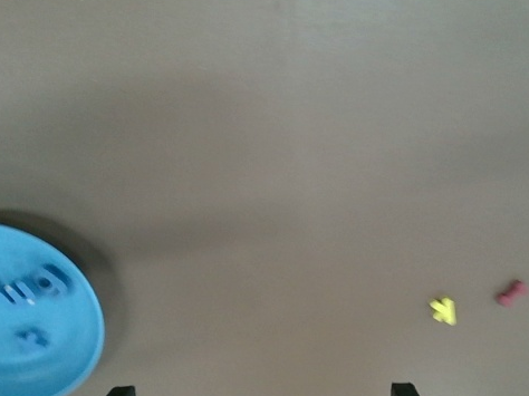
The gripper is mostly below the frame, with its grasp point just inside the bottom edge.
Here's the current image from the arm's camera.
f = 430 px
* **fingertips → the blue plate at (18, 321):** 348 mm.
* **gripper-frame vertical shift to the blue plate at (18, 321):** 51 mm down.
